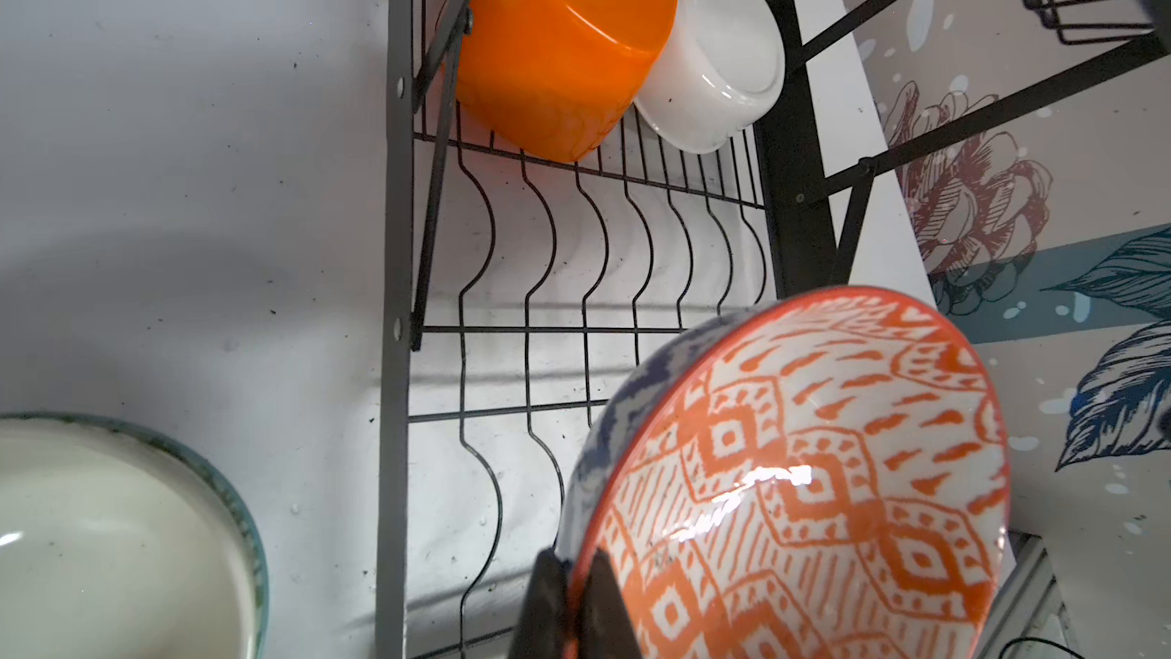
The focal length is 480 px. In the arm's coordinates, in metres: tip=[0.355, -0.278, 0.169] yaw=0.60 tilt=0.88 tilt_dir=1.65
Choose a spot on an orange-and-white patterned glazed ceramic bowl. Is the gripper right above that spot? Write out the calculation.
Orange-and-white patterned glazed ceramic bowl: pixel (791, 491)
Spot straight below the gripper: (393, 496)
Gap right in the image ≈ 0.086 m
Gap up in the image ≈ 0.008 m
Image right, in the arm's axes = (cos(yaw), sin(yaw)) = (cos(0.60), sin(0.60)) = (0.825, 0.565)
Image up, in the arm's axes = (-sin(yaw), cos(yaw)) = (-0.565, 0.825)
Move = gap right × image right + gap up × image up = 0.086 × (0.825, 0.565) + 0.008 × (-0.565, 0.825) = (0.066, 0.055) m
Goal = tip + move = (0.355, -0.278) + (0.066, 0.055) = (0.421, -0.223) m
Distance to move = √(0.066² + 0.055²) = 0.086 m
Lined up (within 0.02 m)? 0.086 ≥ 0.02, so no
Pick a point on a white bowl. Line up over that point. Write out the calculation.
White bowl: pixel (715, 80)
Spot straight below the gripper: (393, 496)
Gap right in the image ≈ 0.144 m
Gap up in the image ≈ 0.209 m
Image right, in the arm's axes = (cos(yaw), sin(yaw)) = (cos(0.60), sin(0.60)) = (0.825, 0.565)
Image up, in the arm's axes = (-sin(yaw), cos(yaw)) = (-0.565, 0.825)
Move = gap right × image right + gap up × image up = 0.144 × (0.825, 0.565) + 0.209 × (-0.565, 0.825) = (0.001, 0.254) m
Goal = tip + move = (0.355, -0.278) + (0.001, 0.254) = (0.356, -0.024) m
Distance to move = √(0.001² + 0.254²) = 0.254 m
Lined up already (within 0.02 m)? 0.254 ≥ 0.02, so no
